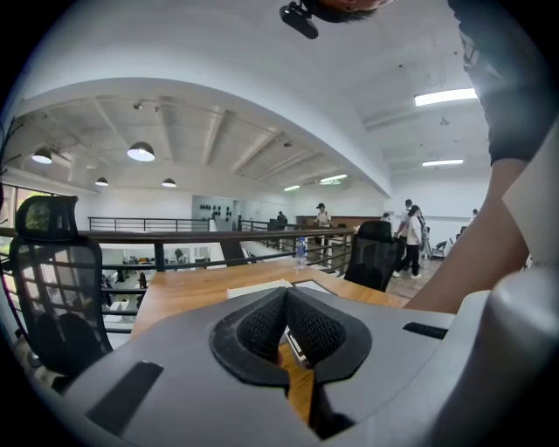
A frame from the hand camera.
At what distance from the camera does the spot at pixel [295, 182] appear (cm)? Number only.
586.5
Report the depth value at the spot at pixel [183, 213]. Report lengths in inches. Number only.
185.3
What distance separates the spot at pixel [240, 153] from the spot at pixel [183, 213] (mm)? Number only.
3347
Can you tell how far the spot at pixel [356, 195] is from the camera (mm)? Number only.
4902
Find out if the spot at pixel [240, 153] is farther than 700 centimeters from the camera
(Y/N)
N
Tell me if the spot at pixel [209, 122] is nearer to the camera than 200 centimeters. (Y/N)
N
